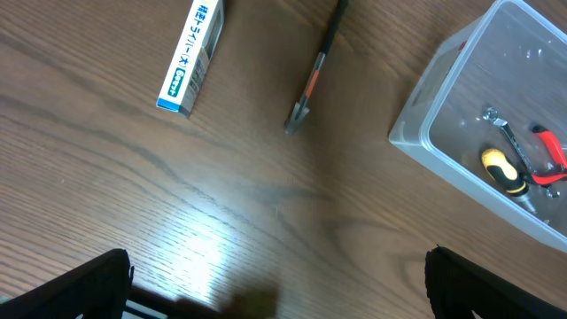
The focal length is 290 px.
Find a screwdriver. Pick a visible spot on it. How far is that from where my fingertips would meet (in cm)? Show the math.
Where the fingertips would meet: at (282, 262), depth ≈ 9.5 cm
Screwdriver: at (502, 172), depth ≈ 38.2 cm
Forward = object depth - fingertip depth = 38.2 - 9.5 = 28.7 cm
Right of the fingertips ≈ 29.2 cm
Down from the fingertips ≈ -1.7 cm
Distance = √(forward² + right² + down²) = √(28.7² + 29.2² + (-1.7)²) = 41.0 cm
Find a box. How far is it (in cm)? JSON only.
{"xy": [183, 80], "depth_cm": 27.1}
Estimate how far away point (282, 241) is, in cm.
36.7
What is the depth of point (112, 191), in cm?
33.7
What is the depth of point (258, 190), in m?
0.360
